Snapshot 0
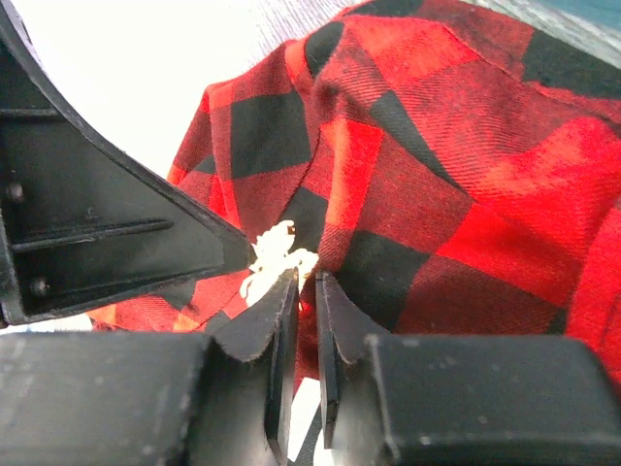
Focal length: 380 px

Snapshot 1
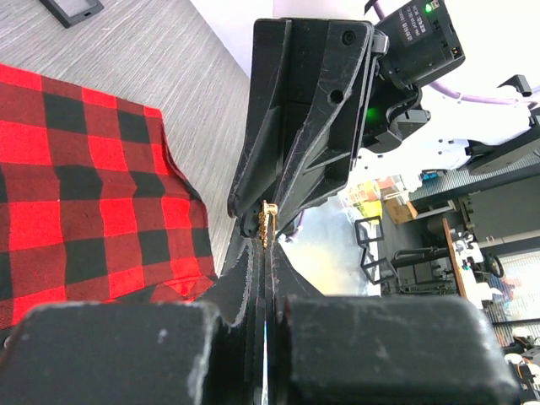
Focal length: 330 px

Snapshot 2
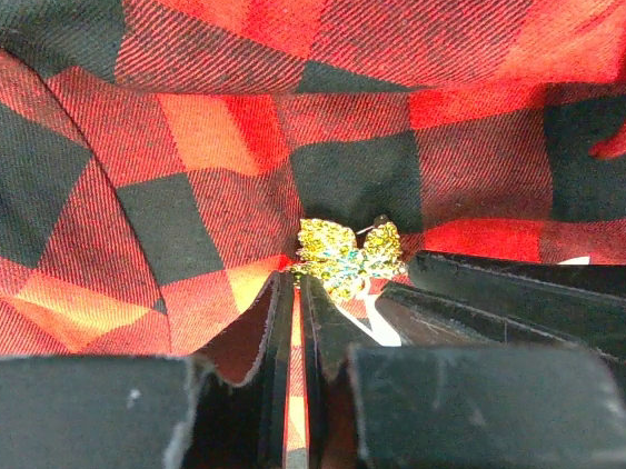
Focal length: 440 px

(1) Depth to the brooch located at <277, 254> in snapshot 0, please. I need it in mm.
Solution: The brooch located at <277, 254> in snapshot 0 sits about 156 millimeters away.
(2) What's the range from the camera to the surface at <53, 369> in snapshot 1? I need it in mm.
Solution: Somewhere near 30 millimeters.
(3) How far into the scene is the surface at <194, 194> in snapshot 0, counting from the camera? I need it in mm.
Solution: About 199 millimeters from the camera.
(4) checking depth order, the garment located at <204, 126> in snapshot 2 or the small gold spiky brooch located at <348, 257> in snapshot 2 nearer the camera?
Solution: The garment sits closer.
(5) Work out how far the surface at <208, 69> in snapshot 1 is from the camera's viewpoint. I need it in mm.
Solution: The surface at <208, 69> in snapshot 1 sits about 583 millimeters away.
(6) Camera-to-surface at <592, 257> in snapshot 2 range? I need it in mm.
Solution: Roughly 147 millimeters.
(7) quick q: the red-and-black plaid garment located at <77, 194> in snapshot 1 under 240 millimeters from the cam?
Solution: no
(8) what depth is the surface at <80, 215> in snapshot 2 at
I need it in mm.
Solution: Estimated at 130 millimeters.
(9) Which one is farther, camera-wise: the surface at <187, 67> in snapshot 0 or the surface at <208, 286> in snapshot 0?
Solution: The surface at <187, 67> in snapshot 0 is the farther one.
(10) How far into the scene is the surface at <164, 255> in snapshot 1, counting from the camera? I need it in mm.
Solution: Approximately 382 millimeters.
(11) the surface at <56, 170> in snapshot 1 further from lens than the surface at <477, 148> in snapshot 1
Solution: no
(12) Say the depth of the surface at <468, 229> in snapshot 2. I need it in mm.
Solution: Depth: 145 millimeters.
